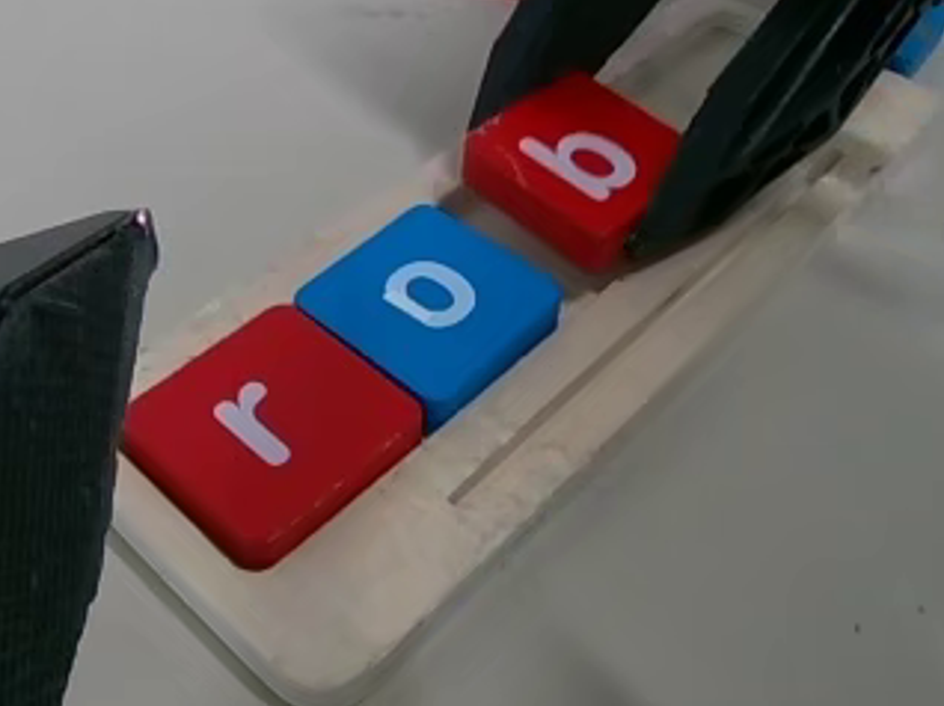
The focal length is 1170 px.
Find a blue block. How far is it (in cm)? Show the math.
Location: (434, 304)
Edges: (369, 241), (506, 368)
Apparent span = √((506 − 369)² + (368 − 241)²) = 187 px
True span ≈ 3.1 cm
Distance from the camera = focal length × true span / apparent span = 1170 × 3.1 / 187 = 19.4 cm
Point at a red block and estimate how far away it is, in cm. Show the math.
Location: (262, 437)
Edges: (179, 504), (354, 356)
Apparent span = √((354 − 179)² + (504 − 356)²) = 229 px
True span ≈ 3.2 cm
Distance from the camera = focal length × true span / apparent span = 1170 × 3.2 / 229 = 16.3 cm
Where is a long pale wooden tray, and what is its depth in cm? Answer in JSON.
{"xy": [322, 621], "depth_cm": 14.6}
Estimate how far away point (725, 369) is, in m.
0.182
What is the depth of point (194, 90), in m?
0.232
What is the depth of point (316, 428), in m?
0.162
